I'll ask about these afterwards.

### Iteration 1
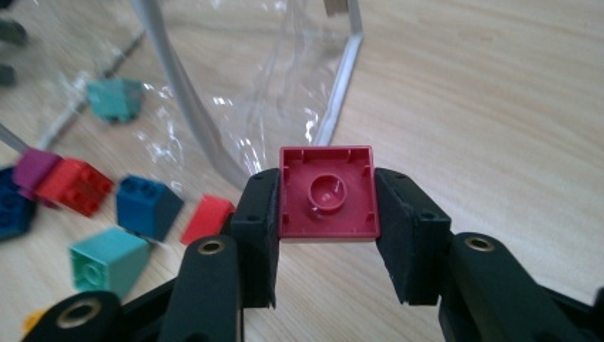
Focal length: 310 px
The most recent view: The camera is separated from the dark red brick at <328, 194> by 105 mm.

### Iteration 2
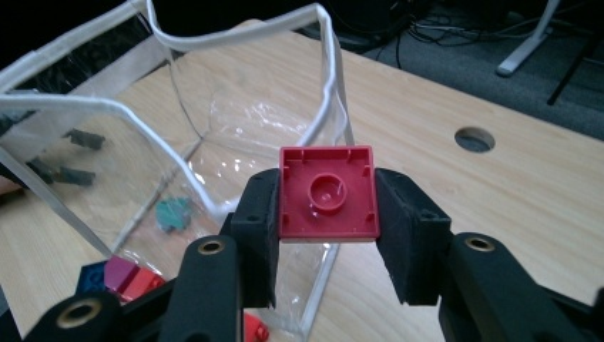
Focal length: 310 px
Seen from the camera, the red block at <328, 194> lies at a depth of 107 mm.
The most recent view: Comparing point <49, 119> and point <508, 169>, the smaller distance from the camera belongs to point <49, 119>.
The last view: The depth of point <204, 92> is 537 mm.

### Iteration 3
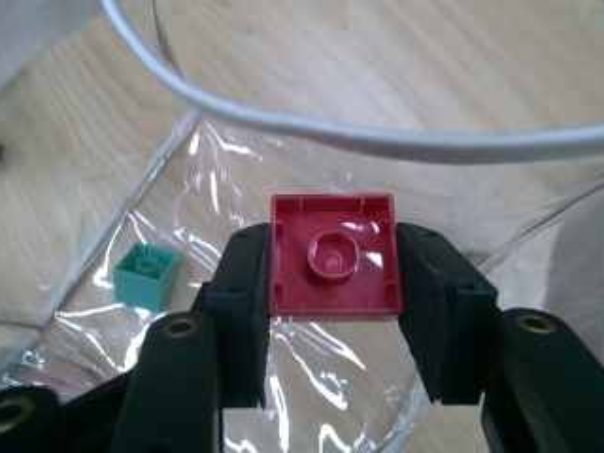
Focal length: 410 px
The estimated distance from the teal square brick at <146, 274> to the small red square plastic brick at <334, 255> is 194 mm.

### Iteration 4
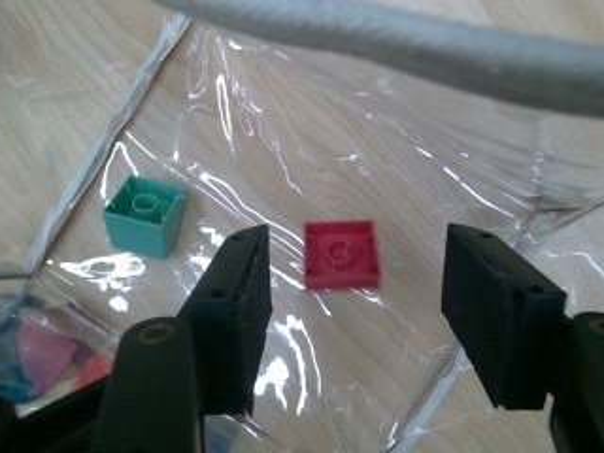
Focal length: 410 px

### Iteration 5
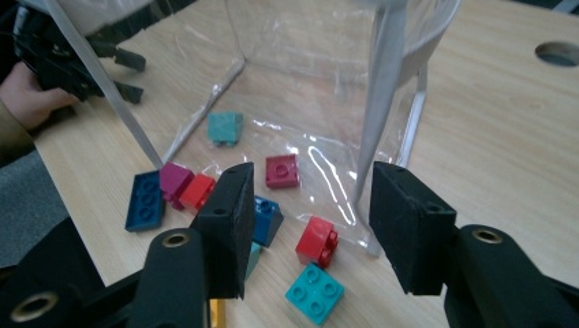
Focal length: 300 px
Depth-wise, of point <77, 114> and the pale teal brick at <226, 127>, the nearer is the pale teal brick at <226, 127>.
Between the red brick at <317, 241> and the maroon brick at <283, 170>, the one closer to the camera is the red brick.
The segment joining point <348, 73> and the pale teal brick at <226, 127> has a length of 173 mm.

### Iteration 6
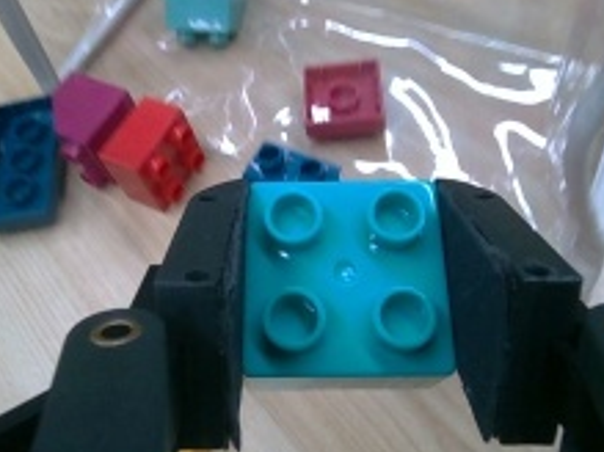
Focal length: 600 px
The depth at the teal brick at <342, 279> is 101 mm.
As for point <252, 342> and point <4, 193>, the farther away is point <4, 193>.
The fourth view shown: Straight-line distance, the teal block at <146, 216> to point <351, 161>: 116 mm.
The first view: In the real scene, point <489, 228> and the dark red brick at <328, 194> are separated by 131 mm, point to point.
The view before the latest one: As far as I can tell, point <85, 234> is 296 mm from the camera.
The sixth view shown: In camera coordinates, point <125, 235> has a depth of 239 mm.
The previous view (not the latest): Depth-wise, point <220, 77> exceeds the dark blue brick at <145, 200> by 111 mm.
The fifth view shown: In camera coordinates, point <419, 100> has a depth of 326 mm.
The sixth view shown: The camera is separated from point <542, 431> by 81 mm.
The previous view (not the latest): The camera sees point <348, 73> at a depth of 376 mm.
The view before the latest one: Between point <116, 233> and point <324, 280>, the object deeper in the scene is point <116, 233>.
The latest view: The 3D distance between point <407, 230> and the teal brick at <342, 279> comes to 16 mm.
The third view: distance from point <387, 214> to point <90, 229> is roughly 256 mm
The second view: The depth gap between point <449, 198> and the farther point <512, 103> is 1003 mm.
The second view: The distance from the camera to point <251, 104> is 503 mm.
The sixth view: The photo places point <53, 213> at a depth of 241 mm.
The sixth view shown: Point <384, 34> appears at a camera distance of 270 mm.
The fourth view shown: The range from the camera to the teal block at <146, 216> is 221 mm.
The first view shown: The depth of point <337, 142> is 230 mm.
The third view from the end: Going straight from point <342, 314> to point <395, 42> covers 159 mm.
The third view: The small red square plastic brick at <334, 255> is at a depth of 104 mm.
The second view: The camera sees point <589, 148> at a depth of 380 mm.
